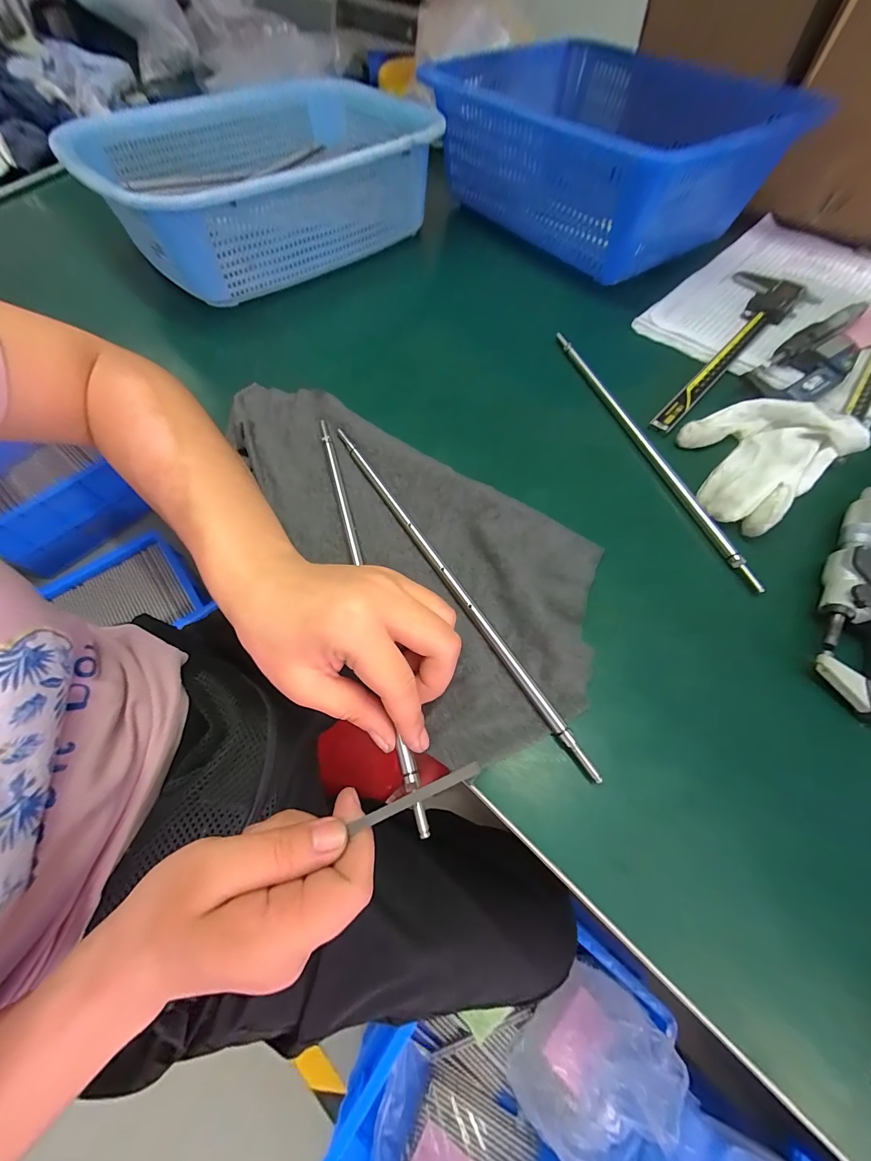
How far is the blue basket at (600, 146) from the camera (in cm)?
42.3
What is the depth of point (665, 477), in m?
0.28
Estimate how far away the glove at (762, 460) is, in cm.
27.0
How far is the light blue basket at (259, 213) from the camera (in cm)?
39.7
